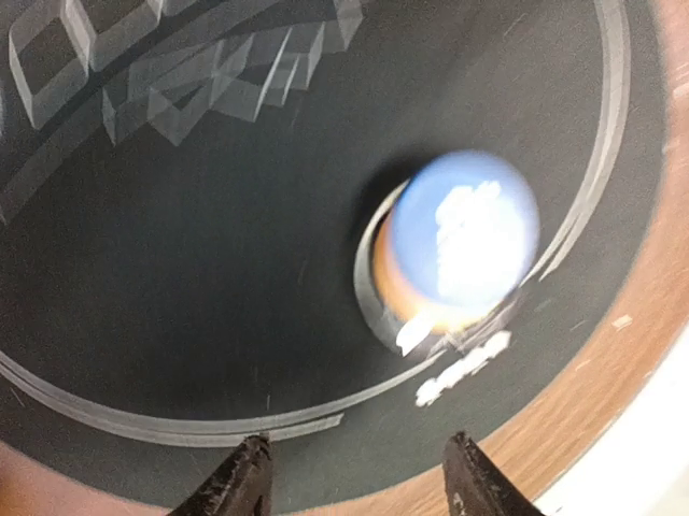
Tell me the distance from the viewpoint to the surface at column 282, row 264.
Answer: 0.120 metres
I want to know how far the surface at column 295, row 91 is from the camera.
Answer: 0.111 metres
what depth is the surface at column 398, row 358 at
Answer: 0.131 metres
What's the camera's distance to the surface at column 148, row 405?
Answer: 0.121 metres
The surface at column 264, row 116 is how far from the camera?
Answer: 0.111 metres
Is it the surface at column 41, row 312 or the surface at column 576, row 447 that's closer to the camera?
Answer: the surface at column 41, row 312
